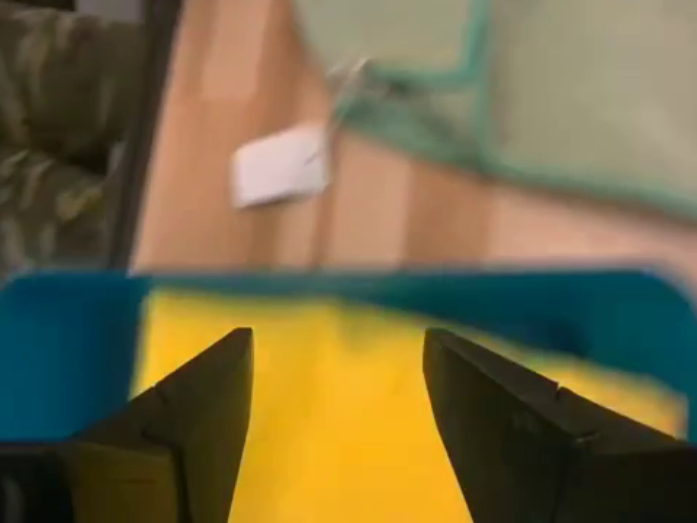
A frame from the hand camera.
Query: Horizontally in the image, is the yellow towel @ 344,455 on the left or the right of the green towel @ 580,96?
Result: left
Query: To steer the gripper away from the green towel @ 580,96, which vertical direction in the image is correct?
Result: down
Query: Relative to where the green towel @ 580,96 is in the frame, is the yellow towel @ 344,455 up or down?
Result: down
